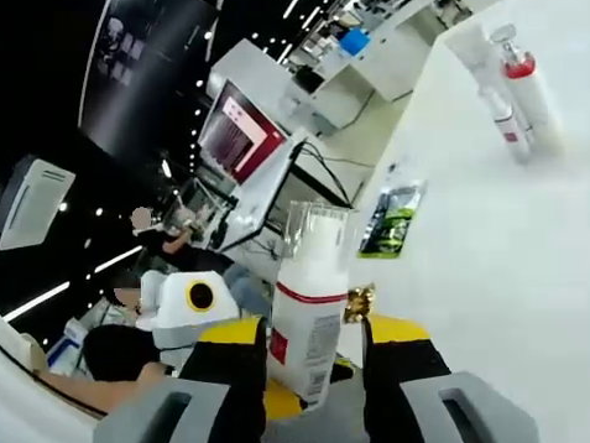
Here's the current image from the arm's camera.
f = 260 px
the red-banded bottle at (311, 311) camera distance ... 10.2 cm
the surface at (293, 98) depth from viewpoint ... 414.2 cm
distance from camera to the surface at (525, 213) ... 21.6 cm
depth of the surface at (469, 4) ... 114.7 cm
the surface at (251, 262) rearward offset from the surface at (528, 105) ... 175.9 cm
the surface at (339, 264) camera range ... 10.2 cm
